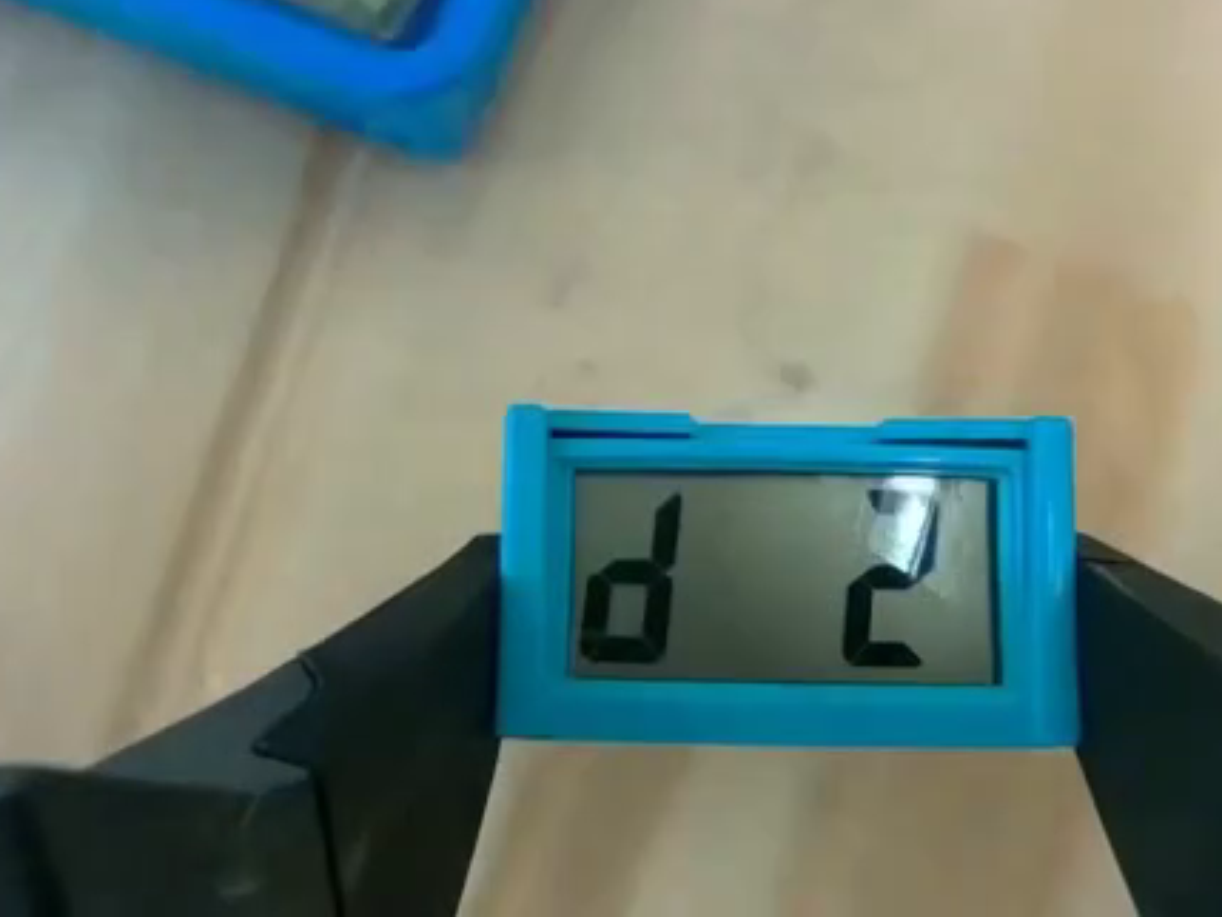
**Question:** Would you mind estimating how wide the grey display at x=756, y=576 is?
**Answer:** about 2.0 centimeters

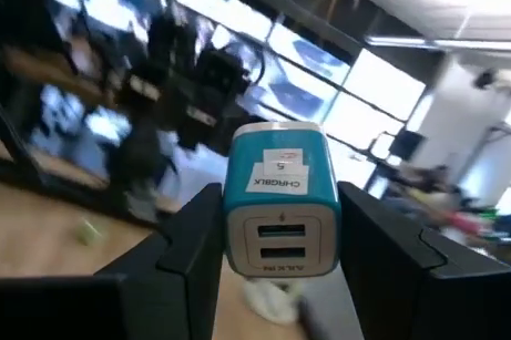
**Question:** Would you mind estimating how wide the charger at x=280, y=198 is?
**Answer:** about 2.8 centimeters

